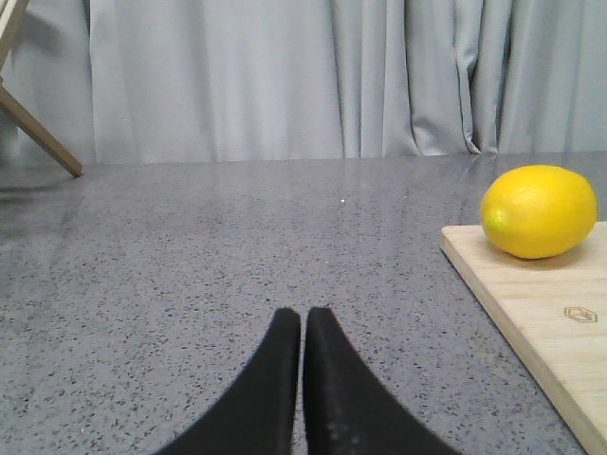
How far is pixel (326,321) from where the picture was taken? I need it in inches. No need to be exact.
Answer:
4 in
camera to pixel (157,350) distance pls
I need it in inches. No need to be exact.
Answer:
11 in
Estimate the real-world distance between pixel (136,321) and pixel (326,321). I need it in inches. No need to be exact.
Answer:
10 in
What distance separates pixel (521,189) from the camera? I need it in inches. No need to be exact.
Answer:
12 in
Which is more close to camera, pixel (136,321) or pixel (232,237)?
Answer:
pixel (136,321)
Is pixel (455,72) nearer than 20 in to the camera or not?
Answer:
no
